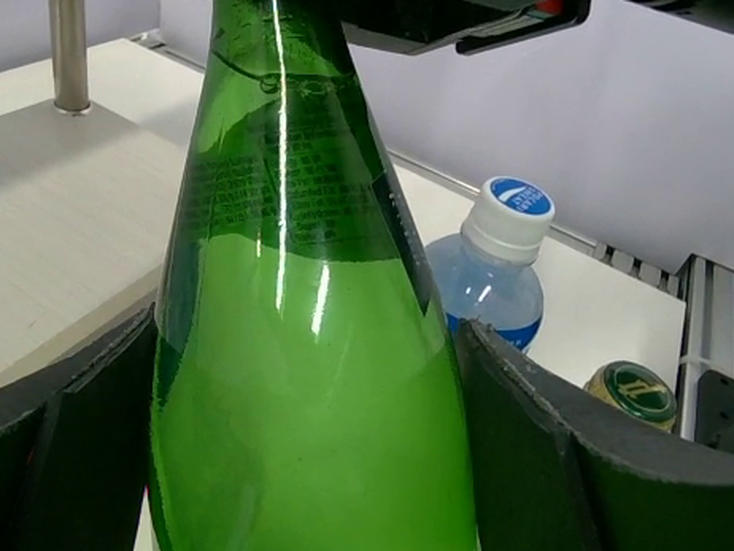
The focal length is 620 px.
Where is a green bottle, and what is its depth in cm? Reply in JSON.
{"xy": [313, 496], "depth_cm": 9.7}
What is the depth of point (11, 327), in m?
0.315
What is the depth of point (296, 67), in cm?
12.0
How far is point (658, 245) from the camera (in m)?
0.655
